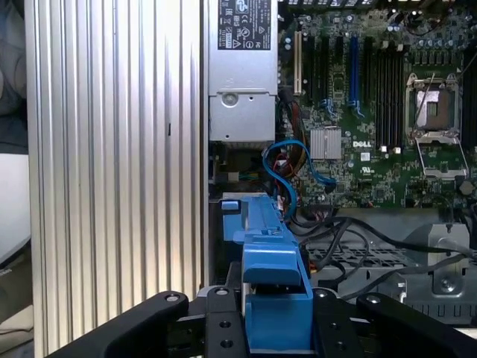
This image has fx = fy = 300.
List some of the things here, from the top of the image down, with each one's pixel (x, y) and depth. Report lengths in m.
- black cable: [444, 17]; 0.415 m
- green motherboard: [395, 95]; 0.421 m
- blue cable: [320, 179]; 0.416 m
- black cable: [460, 215]; 0.427 m
- black cable: [306, 224]; 0.426 m
- black cable: [314, 226]; 0.436 m
- black cable: [332, 231]; 0.434 m
- black cable: [336, 264]; 0.361 m
- black cable: [419, 270]; 0.317 m

